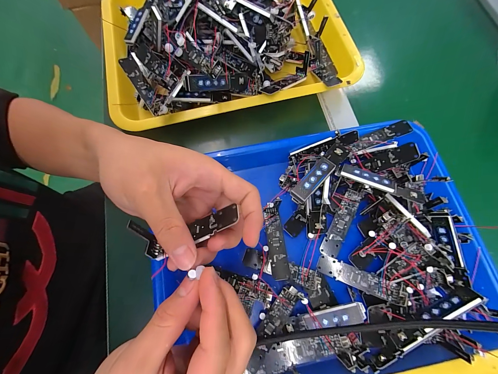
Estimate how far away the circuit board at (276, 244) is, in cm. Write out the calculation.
Opposite edges: (271, 202), (281, 280)
True size ≈ 8.4 cm
Apparent size = √((281 - 271)² + (280 - 202)²) = 79 px
Focal length ≈ 220 px
Depth = focal length · true size / apparent size = 220 · 8.4 / 79 = 23.4 cm
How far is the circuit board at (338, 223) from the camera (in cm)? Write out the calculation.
Opposite edges: (354, 190), (326, 256)
True size ≈ 7.9 cm
Apparent size = √((354 - 326)² + (256 - 190)²) = 72 px
Depth = focal length · true size / apparent size = 220 · 7.9 / 72 = 24.1 cm
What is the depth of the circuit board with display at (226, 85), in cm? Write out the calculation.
Opposite edges: (184, 81), (258, 85)
True size ≈ 8.9 cm
Apparent size = √((258 - 184)² + (85 - 81)²) = 74 px
Depth = focal length · true size / apparent size = 220 · 8.9 / 74 = 26.5 cm
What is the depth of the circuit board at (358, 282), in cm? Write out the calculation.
Opposite edges: (317, 263), (408, 298)
True size ≈ 9.8 cm
Apparent size = √((408 - 317)² + (298 - 263)²) = 97 px
Depth = focal length · true size / apparent size = 220 · 9.8 / 97 = 22.2 cm
